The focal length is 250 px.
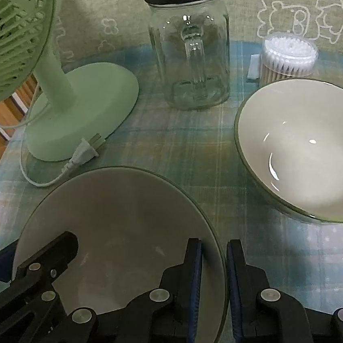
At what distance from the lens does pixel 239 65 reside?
0.977ft

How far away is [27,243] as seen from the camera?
13.3 cm

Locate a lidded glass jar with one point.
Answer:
(190,40)

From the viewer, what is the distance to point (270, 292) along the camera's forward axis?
7.1 centimetres

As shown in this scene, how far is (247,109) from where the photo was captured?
0.169m

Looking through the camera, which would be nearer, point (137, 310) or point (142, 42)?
point (137, 310)

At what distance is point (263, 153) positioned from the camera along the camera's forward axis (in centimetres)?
17.6

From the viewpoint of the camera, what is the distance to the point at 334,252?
16.2cm

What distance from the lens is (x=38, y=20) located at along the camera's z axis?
133mm

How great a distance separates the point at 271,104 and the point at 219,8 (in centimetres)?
9.9

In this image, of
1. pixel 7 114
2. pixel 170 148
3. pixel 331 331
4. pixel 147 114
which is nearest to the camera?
pixel 331 331

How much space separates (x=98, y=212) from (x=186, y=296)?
0.322ft

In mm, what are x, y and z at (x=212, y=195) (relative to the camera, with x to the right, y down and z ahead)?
(35, 21, 214)

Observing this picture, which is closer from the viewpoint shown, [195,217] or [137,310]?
[137,310]

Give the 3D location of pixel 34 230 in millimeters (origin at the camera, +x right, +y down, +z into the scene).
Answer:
(-88, 35, 138)

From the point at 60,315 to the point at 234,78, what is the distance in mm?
298

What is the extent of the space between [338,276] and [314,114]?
136 millimetres

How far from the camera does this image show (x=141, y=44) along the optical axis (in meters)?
0.355
